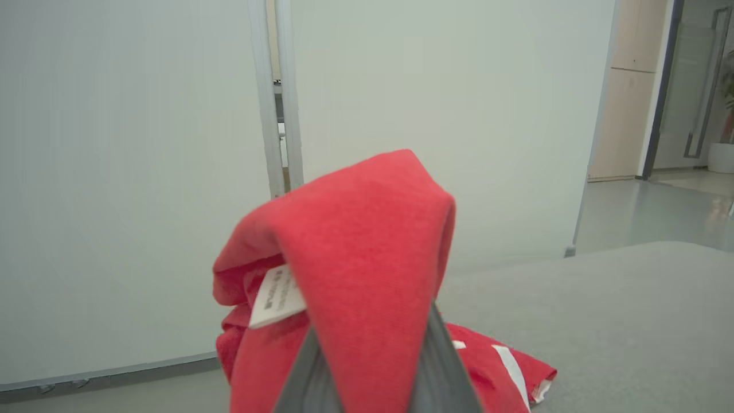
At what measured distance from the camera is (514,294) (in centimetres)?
51.6

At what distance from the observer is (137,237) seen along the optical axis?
2.139 ft

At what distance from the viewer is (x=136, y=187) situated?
0.62 metres

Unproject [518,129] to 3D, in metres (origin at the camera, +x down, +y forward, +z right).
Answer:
(-0.227, 0.826, 0.453)

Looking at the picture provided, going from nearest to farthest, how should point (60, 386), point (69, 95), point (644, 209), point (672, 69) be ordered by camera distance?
1. point (69, 95)
2. point (60, 386)
3. point (644, 209)
4. point (672, 69)

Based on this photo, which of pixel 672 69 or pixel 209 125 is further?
pixel 672 69

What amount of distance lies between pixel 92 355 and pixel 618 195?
3.55 metres

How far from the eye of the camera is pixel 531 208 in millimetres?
921

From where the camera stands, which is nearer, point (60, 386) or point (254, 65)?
point (254, 65)

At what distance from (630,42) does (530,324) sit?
11.746 feet

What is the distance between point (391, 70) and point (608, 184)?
10.736 feet

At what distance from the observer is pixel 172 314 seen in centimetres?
72.1

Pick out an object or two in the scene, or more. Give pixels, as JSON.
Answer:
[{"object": "red garment", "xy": [355, 241]}]

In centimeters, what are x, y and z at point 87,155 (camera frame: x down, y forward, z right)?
(-11.1, 58.2, -59.6)

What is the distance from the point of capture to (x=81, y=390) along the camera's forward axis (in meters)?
0.71

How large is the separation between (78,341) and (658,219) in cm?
310.3

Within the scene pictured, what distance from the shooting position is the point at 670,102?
9.254 ft

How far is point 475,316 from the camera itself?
45.7 cm
